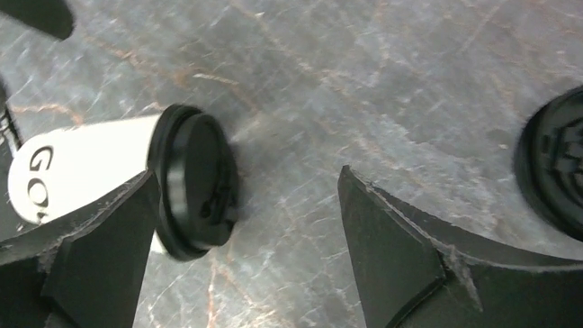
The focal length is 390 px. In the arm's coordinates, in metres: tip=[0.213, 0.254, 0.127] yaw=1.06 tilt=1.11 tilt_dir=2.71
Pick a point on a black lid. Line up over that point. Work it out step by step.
Black lid: pixel (575, 151)
Where the gripper would land: (277, 197)
Gap right in the picture ≈ 0.171 m
Gap up in the picture ≈ 0.022 m
Picture right, in the arm's axes = (cos(yaw), sin(yaw)) = (cos(1.06), sin(1.06)) = (0.489, 0.872)
Picture up, in the arm's axes = (-sin(yaw), cos(yaw)) = (-0.872, 0.489)
Move = gap right · picture right + gap up · picture up = 0.171 · (0.489, 0.872) + 0.022 · (-0.872, 0.489) = (0.064, 0.160) m
Target = tip + move = (0.213, 0.254) + (0.064, 0.160) = (0.277, 0.414) m
Length of the move = √(0.064² + 0.160²) = 0.172 m
Already lined up (within 0.02 m)? 0.172 ≥ 0.02, so no
